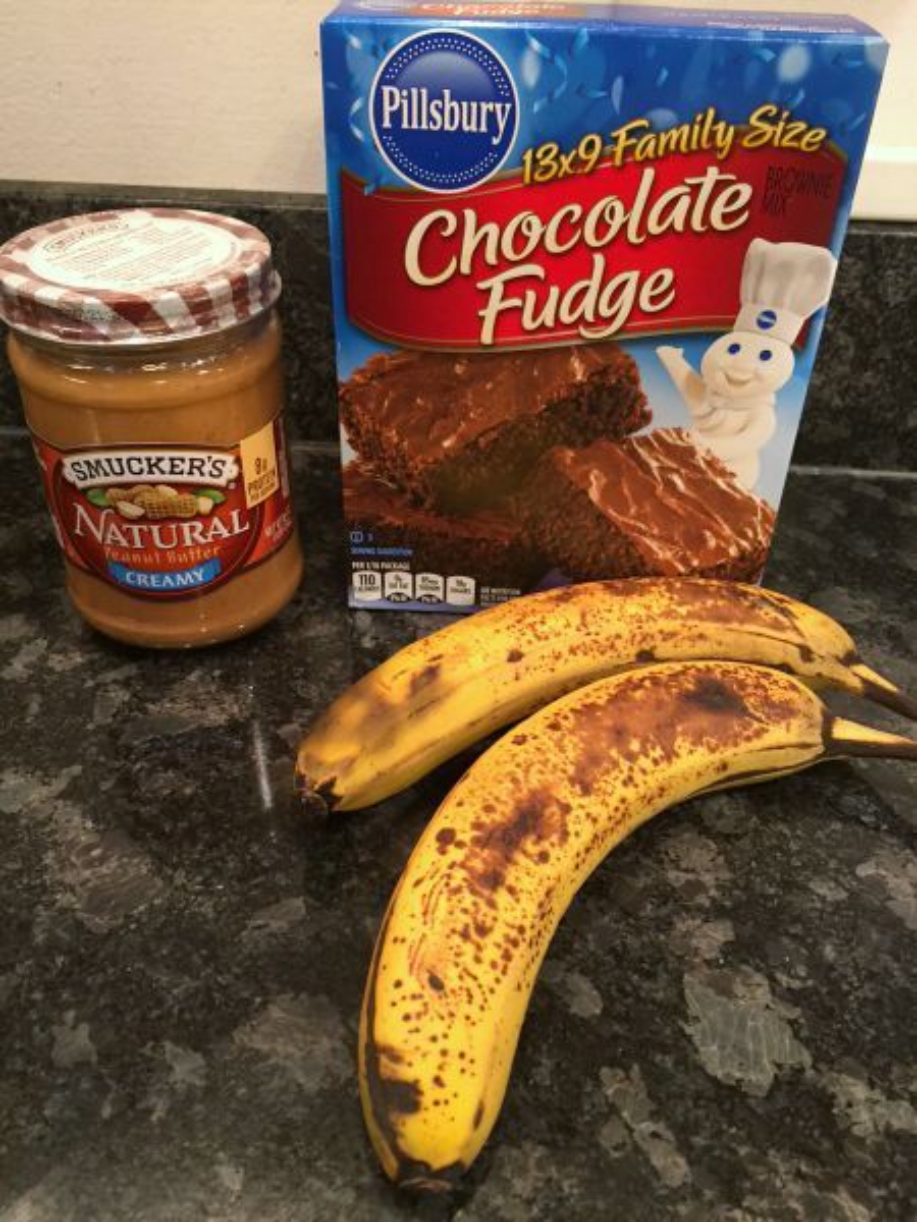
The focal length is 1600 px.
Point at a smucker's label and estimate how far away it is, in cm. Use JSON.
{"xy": [170, 512], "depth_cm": 47.4}
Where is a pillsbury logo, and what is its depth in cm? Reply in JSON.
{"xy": [445, 110], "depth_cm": 44.2}
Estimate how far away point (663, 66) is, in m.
0.44
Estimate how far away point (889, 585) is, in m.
0.56
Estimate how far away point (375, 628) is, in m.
0.53
